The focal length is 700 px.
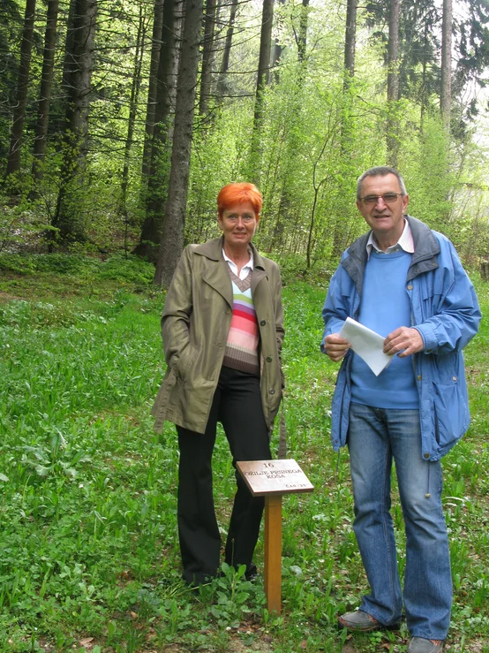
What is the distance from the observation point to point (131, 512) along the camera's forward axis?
4.46 m

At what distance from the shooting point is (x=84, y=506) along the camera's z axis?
178 inches

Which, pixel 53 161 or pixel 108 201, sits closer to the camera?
pixel 53 161

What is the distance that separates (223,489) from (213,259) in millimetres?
2144

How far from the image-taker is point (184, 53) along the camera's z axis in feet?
40.9

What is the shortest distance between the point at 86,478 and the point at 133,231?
44.0ft

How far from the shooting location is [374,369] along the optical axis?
126 inches

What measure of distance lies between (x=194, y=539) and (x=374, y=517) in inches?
39.4

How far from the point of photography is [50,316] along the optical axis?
31.4 feet

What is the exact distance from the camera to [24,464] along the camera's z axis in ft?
16.1

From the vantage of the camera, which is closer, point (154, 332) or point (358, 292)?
point (358, 292)

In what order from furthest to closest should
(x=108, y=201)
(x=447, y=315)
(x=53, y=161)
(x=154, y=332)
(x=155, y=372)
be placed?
(x=108, y=201) → (x=53, y=161) → (x=154, y=332) → (x=155, y=372) → (x=447, y=315)

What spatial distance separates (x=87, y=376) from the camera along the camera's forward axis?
23.3ft

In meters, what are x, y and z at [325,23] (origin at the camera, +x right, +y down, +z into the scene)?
(2.97, -11.12, 25.42)

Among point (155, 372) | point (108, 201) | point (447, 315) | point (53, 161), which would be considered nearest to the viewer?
point (447, 315)

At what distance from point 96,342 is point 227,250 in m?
5.10

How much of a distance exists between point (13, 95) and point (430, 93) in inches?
820

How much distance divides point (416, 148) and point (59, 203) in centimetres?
1735

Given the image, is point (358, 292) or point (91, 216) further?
point (91, 216)

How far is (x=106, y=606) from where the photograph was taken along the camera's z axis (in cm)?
362

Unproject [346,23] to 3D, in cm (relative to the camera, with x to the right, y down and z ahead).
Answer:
(353, -1049, 2397)

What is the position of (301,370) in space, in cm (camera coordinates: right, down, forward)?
(74, 57, 902)

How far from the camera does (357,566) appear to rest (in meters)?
4.33
